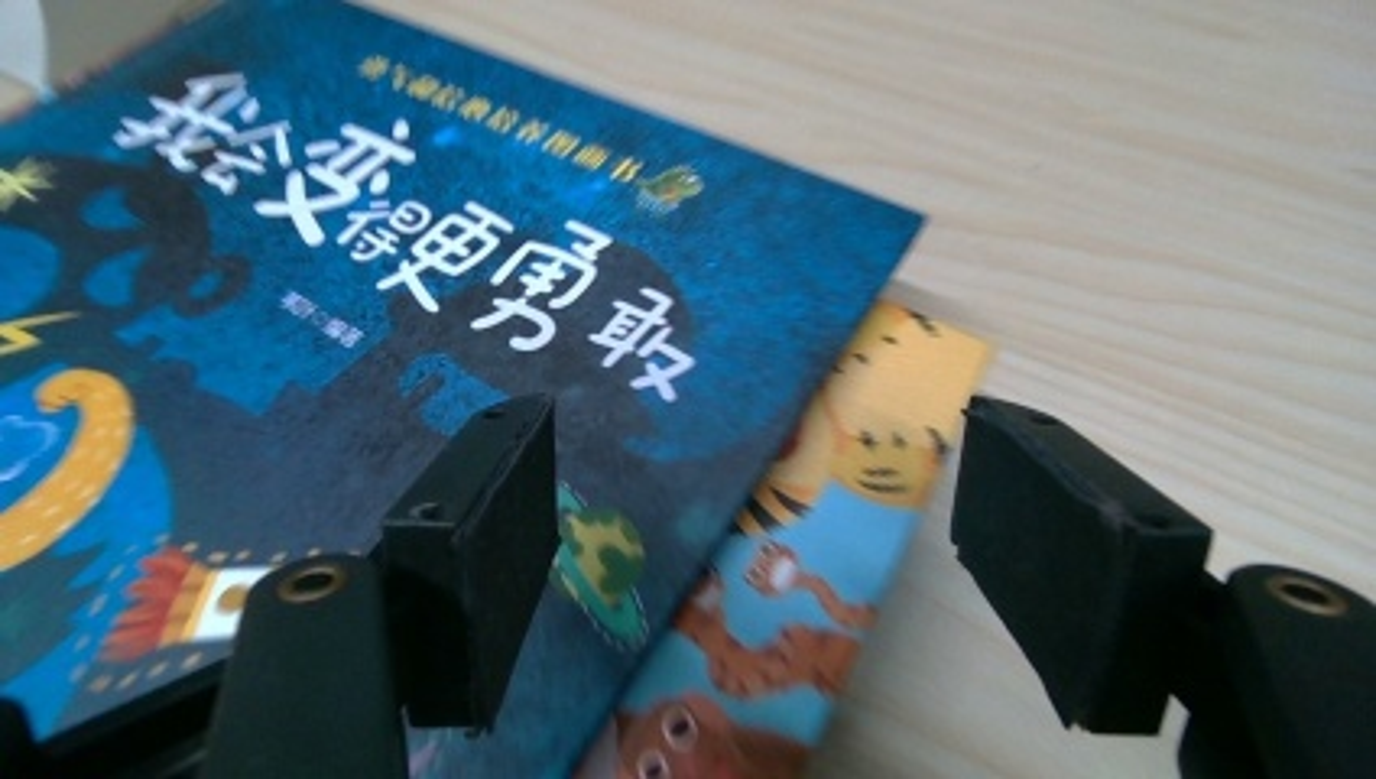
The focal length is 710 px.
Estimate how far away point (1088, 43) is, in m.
0.24
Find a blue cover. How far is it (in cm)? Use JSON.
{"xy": [404, 326], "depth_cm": 13.6}
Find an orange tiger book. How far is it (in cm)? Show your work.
Location: (812, 553)
Endpoints: (739, 532), (876, 606)
Apparent span = √((876 - 739)² + (606 - 532)²) = 156 px
Real span ≈ 2.6 cm
Distance from the camera = focal length × real span / apparent span = 710 × 2.6 / 156 = 11.8 cm
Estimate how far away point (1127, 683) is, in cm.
6.8
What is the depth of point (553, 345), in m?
0.13
